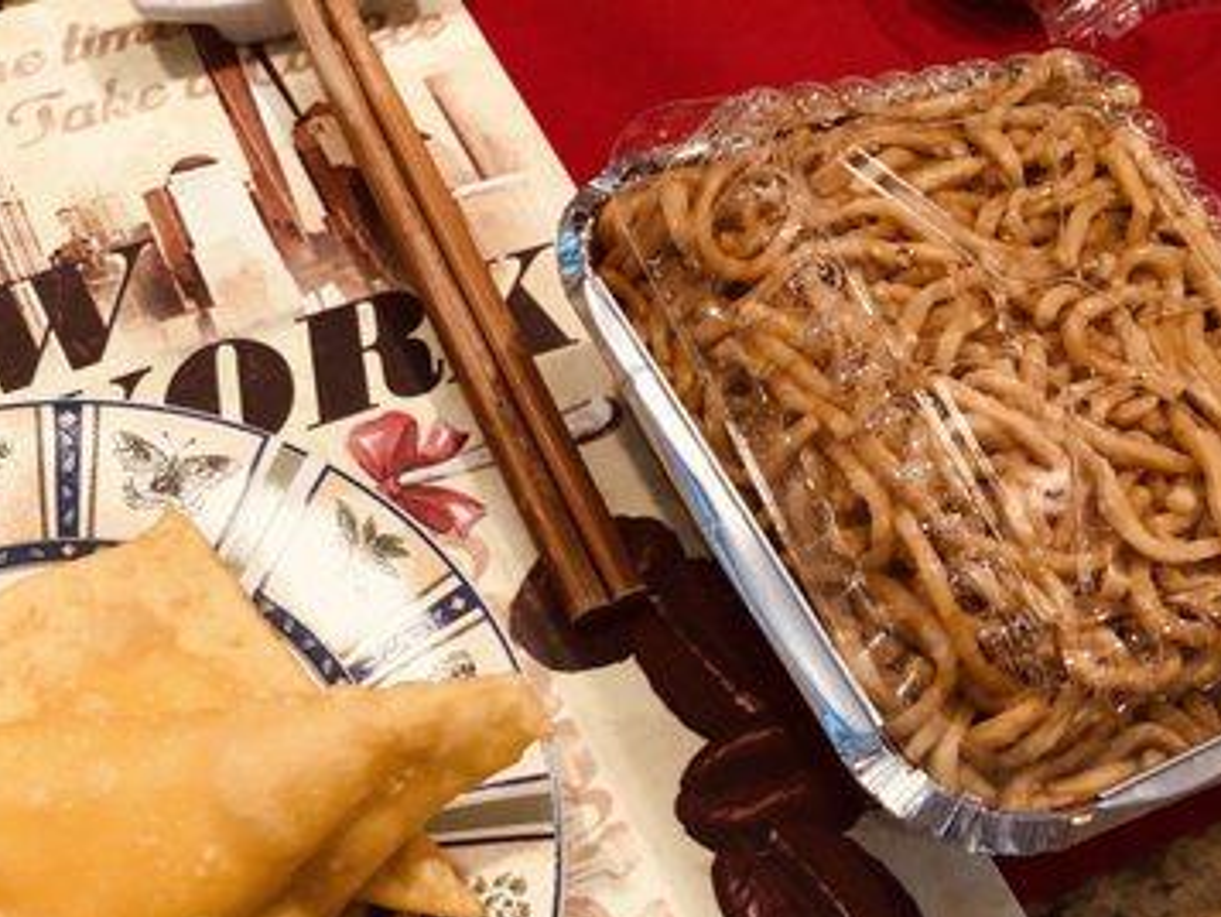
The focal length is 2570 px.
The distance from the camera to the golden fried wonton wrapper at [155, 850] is 507 mm.
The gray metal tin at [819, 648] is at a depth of 566 mm.
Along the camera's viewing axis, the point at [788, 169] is 601 mm out.
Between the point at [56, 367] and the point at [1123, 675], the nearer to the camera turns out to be the point at [1123, 675].
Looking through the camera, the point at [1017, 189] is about 601 mm away.
